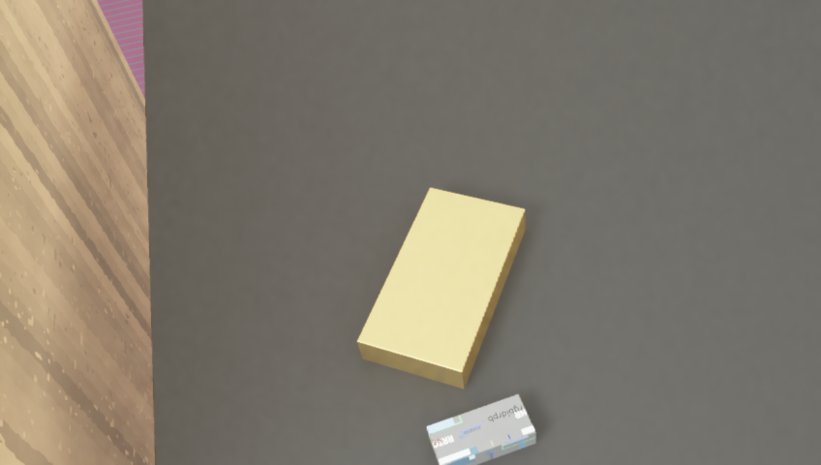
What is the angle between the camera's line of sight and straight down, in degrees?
38
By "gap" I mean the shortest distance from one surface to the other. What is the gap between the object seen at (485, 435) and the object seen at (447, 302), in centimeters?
4.0
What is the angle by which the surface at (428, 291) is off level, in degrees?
0
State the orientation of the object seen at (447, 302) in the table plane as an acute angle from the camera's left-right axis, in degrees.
69
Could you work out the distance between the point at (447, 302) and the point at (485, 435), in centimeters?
16.0
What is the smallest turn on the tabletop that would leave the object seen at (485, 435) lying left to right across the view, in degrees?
18
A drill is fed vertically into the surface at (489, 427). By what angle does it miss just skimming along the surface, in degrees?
90
